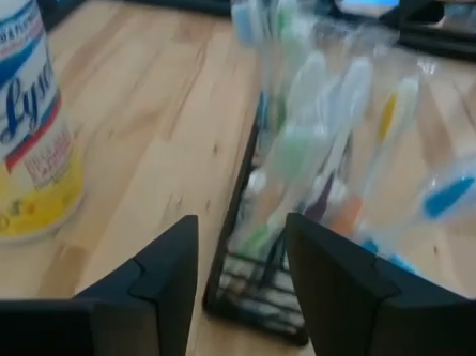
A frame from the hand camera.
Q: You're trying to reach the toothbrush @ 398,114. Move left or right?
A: Right, judging by the image.
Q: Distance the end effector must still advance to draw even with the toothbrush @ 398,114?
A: 5.4 cm in the pointing direction.
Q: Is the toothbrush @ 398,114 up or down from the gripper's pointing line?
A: It's up in the gripper's frame.
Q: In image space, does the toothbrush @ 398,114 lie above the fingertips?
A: Yes.
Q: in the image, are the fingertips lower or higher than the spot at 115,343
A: In the image, the fingertips appear higher than the spot at 115,343.
